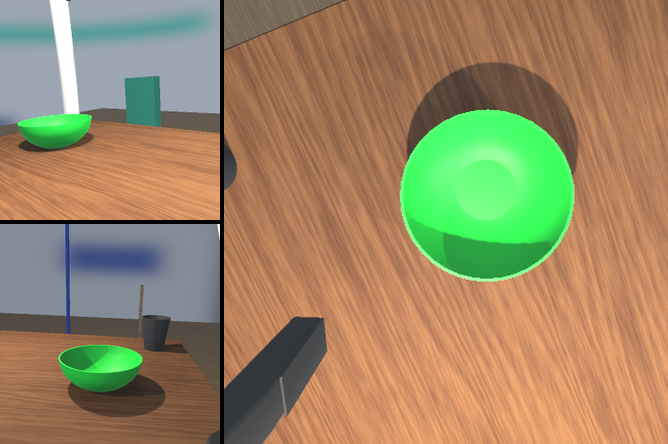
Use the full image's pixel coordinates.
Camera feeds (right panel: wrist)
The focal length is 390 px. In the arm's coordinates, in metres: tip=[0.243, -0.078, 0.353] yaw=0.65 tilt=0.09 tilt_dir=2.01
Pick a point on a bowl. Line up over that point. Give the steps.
Bowl: pixel (487, 195)
Going straight down, the gripper lands at: (485, 183)
Gap right in the image ≈ 0.003 m
Gap up in the image ≈ -0.015 m
Image right, in the arm's axes = (cos(yaw), sin(yaw)) = (cos(0.65), sin(0.65)) = (0.796, 0.605)
Image up, in the arm's axes = (-sin(yaw), cos(yaw)) = (-0.605, 0.796)
Move = gap right × image right + gap up × image up = 0.003 × (0.796, 0.605) + (-0.015) × (-0.605, 0.796) = (0.011, -0.010) m
Target = tip + move = (0.243, -0.078) + (0.011, -0.010) = (0.254, -0.088) m
Length of the move = √(0.011² + (-0.010)²) = 0.015 m
Lined up before the move (within 0.02 m)? 0.015 < 0.02, so yes
